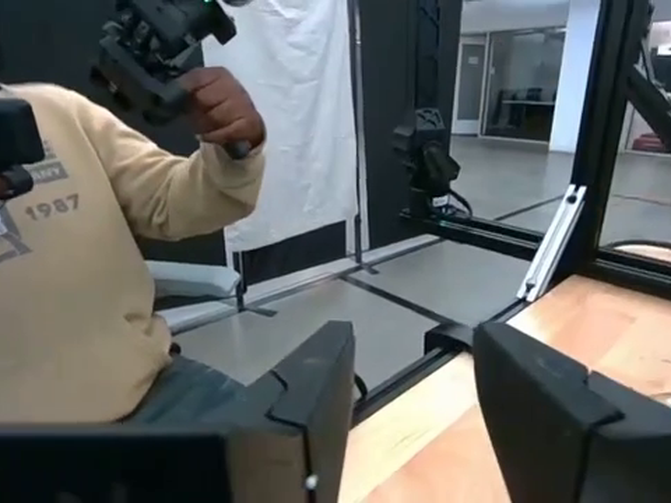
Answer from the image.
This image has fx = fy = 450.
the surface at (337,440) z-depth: 0.08 meters
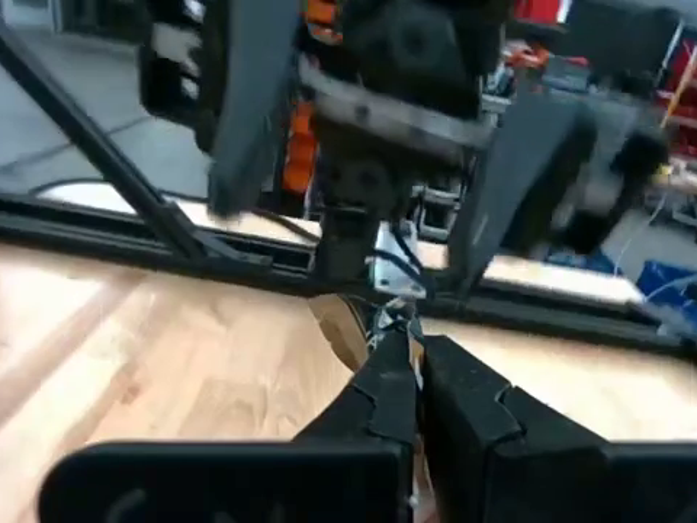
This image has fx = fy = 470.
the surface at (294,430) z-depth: 0.29 meters
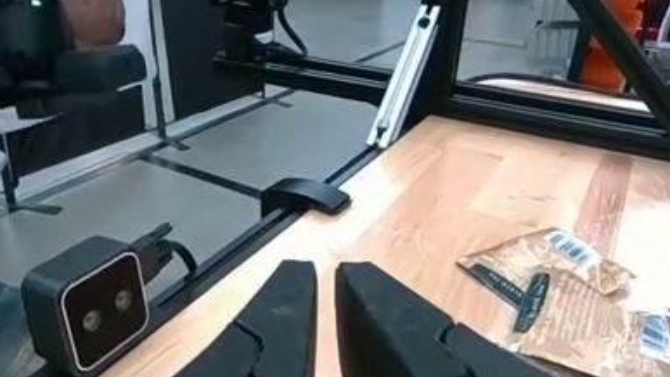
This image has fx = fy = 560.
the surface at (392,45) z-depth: 3.60 meters
